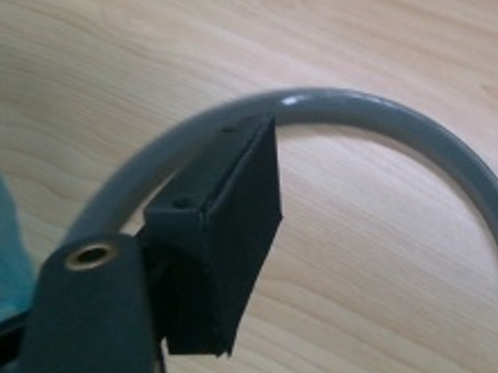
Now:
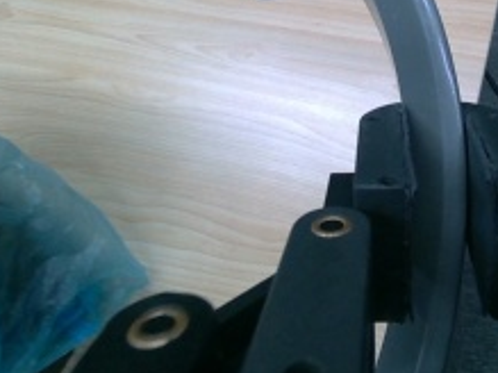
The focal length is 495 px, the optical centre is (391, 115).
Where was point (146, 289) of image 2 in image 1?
hidden
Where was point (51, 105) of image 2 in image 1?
[13, 18]
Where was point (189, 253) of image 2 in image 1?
hidden
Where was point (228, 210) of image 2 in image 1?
hidden
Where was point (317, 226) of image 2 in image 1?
on the gripper
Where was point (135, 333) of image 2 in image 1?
on the gripper
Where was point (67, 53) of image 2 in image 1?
out of view
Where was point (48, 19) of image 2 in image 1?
out of view
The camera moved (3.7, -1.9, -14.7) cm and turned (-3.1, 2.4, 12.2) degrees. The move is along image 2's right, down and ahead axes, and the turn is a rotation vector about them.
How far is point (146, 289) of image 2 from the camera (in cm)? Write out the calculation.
Match in image 1: hidden, so can't triangulate
Depth ≈ 40.6 cm
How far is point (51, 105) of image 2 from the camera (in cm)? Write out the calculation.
Match in image 1: (13, 18)
Lens distortion: small
Without the rotation = (13, 18) rotated by (3.1, -2.4, -12.2) degrees = (-40, 75)
Shift in x = -40 - 51 = -91 px
Pixels from centre = -40 - 391 = -431 px
Depth = (focal length * move right - pixels from centre * move ahead) / shift = (495 * 3.7 - (-431) * (-14.7)) / (-91) = (1831.5 - 6335.7) / (-91) = -4504.2 / (-91) = 49.5 cm
